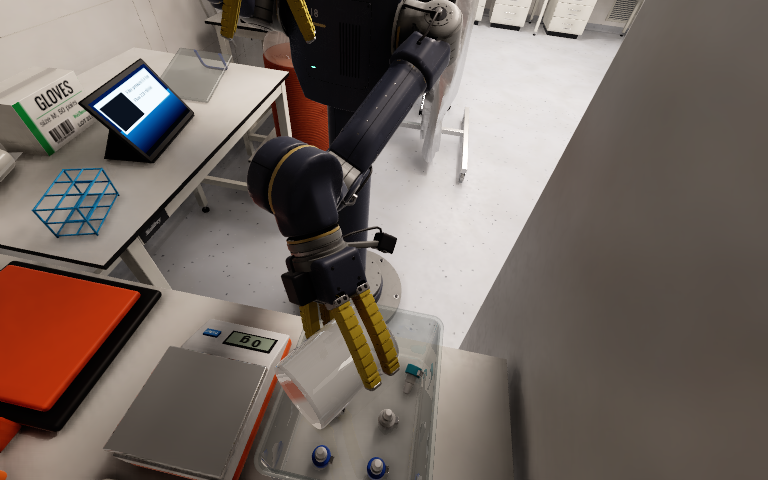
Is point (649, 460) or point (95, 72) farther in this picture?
point (95, 72)

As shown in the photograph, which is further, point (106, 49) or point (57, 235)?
point (106, 49)

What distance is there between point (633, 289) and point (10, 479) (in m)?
0.854

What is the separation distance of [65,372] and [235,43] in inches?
95.24

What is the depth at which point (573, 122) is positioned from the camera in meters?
3.327

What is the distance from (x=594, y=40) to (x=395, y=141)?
4.446 metres

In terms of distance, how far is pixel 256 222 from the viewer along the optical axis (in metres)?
2.110

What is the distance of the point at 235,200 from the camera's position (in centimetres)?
222.7

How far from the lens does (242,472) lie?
0.510 m

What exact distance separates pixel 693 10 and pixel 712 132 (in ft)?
0.519

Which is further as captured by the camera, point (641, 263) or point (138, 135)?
point (138, 135)

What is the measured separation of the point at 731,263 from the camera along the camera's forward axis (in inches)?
10.52

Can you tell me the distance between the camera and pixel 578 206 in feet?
1.750

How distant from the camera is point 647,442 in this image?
1.035 feet

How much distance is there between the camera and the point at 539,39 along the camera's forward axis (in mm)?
5011

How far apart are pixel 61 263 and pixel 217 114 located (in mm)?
970

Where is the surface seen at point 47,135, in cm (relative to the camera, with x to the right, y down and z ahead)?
(-93.3, -29.0, 95.2)

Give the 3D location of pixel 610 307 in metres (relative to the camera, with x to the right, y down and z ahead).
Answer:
(0.269, 0.080, 0.407)

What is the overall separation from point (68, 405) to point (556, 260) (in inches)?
32.04

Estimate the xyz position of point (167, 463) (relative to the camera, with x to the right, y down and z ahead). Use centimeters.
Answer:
(-27.3, 28.2, 43.3)

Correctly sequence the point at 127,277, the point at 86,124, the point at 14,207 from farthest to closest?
the point at 127,277 → the point at 86,124 → the point at 14,207

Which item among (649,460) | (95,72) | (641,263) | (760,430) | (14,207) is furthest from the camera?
(95,72)

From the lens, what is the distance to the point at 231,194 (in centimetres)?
226.3
